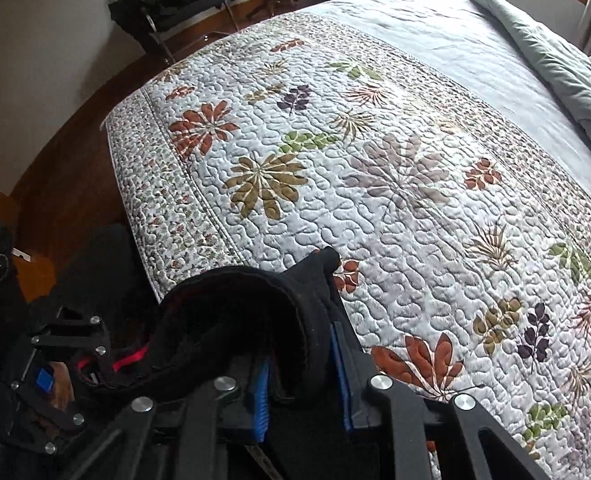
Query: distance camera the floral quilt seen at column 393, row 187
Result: 41.3 cm
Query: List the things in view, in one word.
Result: Bed, quilt, sheet, floor, wall, gripper, cloth
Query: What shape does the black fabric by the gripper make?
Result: It curves into an arch, like an open loop.
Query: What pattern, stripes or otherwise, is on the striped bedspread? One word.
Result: Floral
